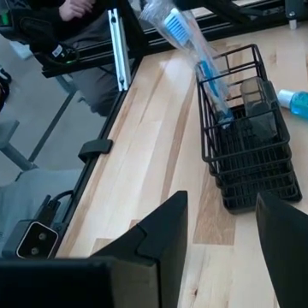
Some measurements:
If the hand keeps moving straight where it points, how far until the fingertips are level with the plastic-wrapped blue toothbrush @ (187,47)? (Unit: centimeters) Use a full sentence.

In the gripper's forward direction, the gap from the tips to the plastic-wrapped blue toothbrush @ (187,47) measures 17.7 cm.

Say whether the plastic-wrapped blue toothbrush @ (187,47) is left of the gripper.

Yes

